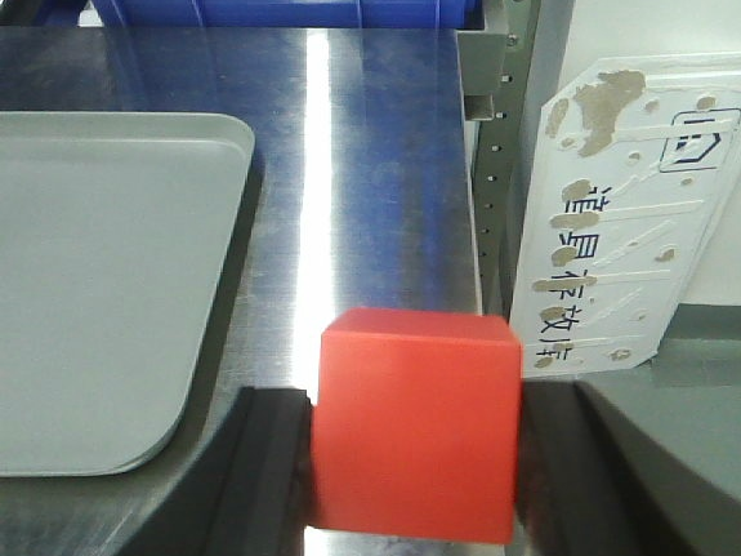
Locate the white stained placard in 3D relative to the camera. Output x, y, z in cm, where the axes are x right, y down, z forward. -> (31.7, -15.0, 85.9)
